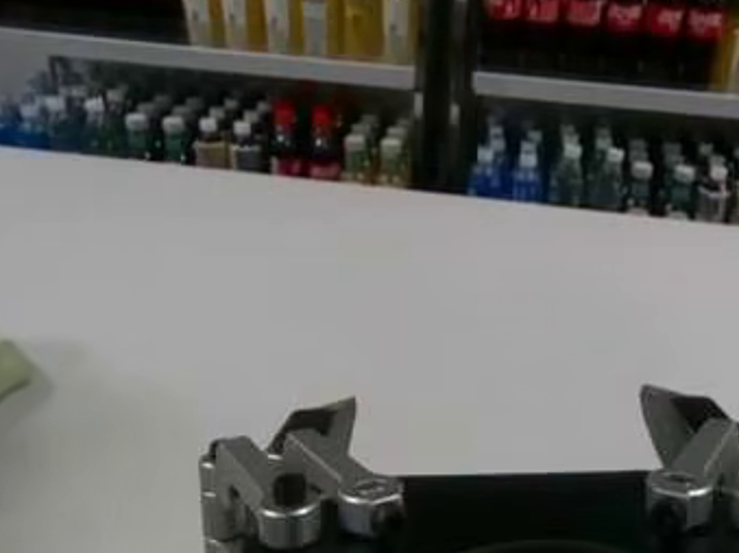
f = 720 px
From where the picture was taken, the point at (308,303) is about 494 mm away.
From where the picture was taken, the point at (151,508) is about 352 mm away.
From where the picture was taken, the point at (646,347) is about 449 mm away.
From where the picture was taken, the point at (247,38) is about 1351 mm away.
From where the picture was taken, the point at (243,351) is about 450 mm away.
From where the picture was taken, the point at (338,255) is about 548 mm away.
